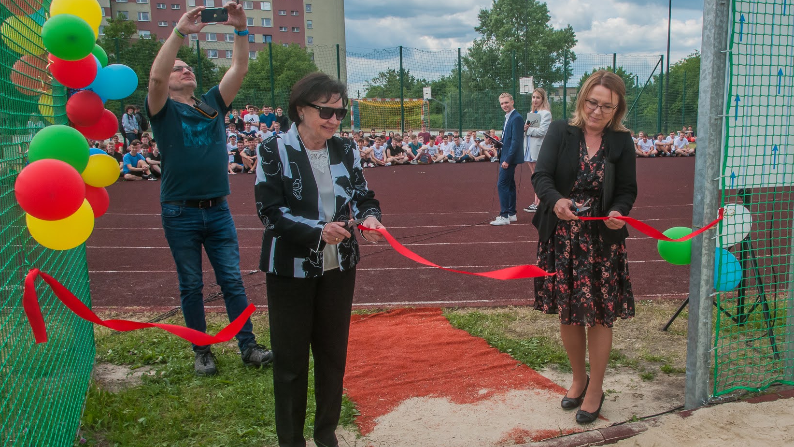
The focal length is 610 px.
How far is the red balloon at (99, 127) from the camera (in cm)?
312.7
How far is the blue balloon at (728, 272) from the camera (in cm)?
320.3
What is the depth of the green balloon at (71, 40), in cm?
249.8
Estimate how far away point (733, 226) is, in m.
3.160
